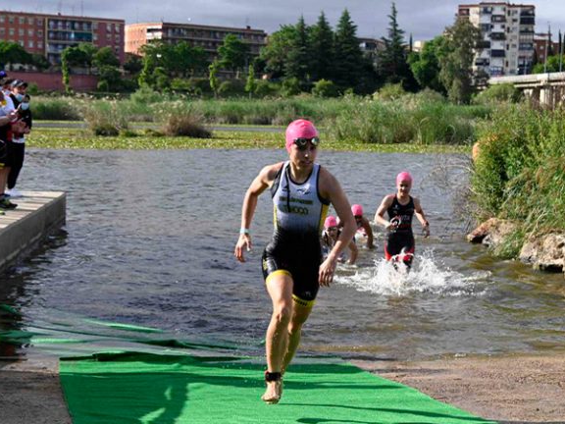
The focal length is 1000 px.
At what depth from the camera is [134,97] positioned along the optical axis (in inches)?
2997

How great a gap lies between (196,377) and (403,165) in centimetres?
3128

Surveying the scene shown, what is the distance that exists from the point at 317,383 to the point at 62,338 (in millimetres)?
3412

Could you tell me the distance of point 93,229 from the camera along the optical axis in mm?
20807

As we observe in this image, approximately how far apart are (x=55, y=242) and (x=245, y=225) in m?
11.4

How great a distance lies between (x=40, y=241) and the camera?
58.5ft

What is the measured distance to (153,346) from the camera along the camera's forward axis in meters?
10.4

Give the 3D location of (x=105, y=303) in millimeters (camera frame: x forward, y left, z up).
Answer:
(13186, 2314, -1199)

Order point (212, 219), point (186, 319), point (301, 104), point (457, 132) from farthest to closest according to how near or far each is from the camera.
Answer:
point (301, 104) → point (457, 132) → point (212, 219) → point (186, 319)

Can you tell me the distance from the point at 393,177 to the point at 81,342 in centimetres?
2460

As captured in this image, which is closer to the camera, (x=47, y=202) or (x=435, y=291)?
(x=435, y=291)

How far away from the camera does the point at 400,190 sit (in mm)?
13796

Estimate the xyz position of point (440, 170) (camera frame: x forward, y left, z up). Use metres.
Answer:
(21.68, -3.43, 0.90)

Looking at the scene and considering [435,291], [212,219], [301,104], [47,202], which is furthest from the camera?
[301,104]

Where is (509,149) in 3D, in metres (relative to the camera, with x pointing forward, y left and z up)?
(19.44, -4.42, 1.21)

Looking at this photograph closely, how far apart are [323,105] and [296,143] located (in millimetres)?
60765

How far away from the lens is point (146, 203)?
26160 mm

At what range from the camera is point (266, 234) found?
69.7ft

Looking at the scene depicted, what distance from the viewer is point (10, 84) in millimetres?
17182

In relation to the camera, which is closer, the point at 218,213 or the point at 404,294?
the point at 404,294

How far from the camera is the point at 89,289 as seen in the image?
46.6ft

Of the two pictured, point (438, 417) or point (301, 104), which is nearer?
point (438, 417)

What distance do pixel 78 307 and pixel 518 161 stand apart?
9767 mm
